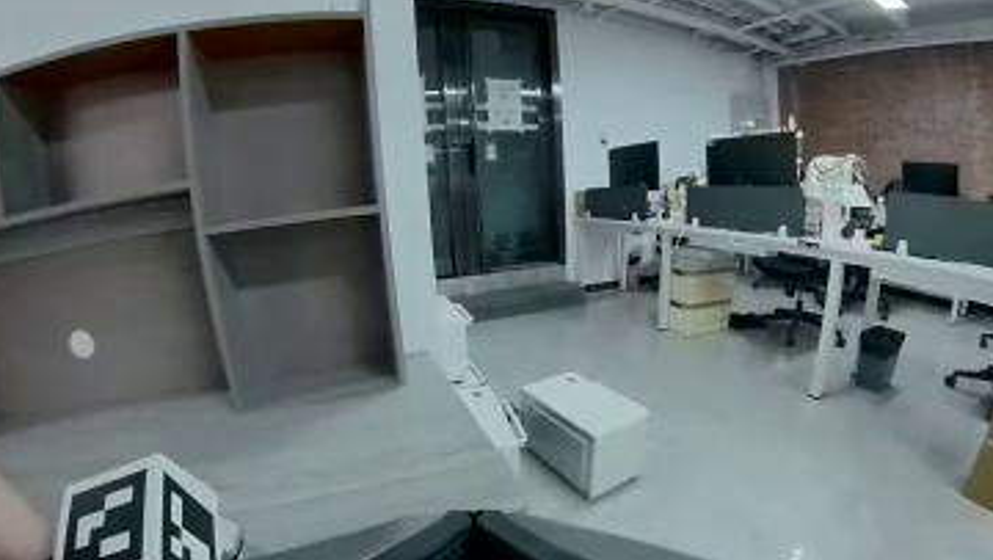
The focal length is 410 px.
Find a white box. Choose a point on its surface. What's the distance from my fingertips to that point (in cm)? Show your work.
Where the fingertips would meet: at (454, 507), depth ≈ 10.7 cm
White box: at (583, 428), depth ≈ 124.6 cm
Ahead = object depth − fingertip depth = 124.6 − 10.7 = 113.9 cm
Right of the fingertips ≈ 32.9 cm
Down from the fingertips ≈ 31.1 cm
Straight-line distance = √(ahead² + right² + down²) = √(113.9² + 32.9² + 31.1²) = 122.6 cm
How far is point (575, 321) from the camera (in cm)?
312.7
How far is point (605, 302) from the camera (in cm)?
356.4
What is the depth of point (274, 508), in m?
0.357
